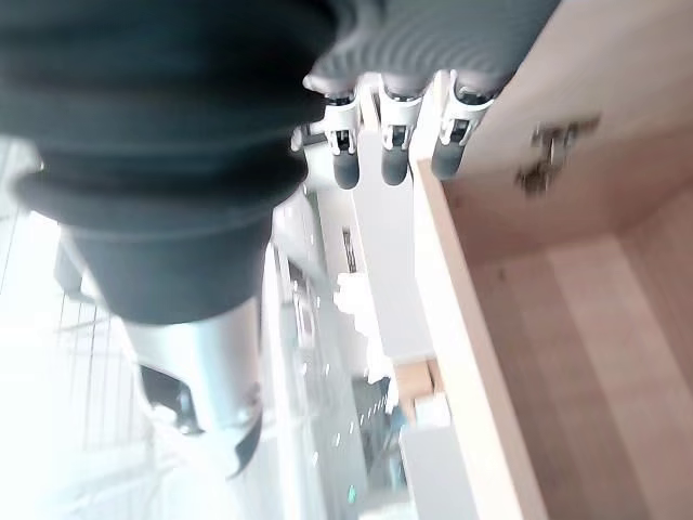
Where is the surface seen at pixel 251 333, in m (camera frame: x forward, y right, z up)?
(0.097, -0.022, -0.016)

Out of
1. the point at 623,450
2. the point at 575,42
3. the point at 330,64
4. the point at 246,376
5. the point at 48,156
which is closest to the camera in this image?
the point at 48,156

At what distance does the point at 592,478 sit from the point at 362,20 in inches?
20.43

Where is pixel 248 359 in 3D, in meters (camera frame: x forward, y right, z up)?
(0.103, -0.025, -0.025)

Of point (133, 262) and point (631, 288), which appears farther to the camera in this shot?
point (631, 288)

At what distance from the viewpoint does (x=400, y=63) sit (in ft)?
0.248

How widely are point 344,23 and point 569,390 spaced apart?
498 mm

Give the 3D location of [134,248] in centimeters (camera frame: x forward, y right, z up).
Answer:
(6.8, -3.9, 0.6)

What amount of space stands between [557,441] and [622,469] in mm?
69

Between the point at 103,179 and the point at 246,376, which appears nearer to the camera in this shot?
the point at 103,179

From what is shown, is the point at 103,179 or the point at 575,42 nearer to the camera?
the point at 103,179

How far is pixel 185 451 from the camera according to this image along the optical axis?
112mm

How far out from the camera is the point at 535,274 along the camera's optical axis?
463 mm

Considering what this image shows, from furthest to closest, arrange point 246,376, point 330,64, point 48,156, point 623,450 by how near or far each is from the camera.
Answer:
1. point 623,450
2. point 246,376
3. point 330,64
4. point 48,156

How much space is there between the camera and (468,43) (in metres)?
0.071

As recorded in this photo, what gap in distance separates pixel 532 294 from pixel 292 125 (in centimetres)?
48.1

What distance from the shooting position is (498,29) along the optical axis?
0.222 ft

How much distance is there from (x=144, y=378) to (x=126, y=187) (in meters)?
0.060

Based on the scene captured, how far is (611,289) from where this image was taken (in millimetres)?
440

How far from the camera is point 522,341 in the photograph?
17.48 inches

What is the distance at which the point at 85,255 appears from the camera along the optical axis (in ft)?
0.228

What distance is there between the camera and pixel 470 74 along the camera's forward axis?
0.083m
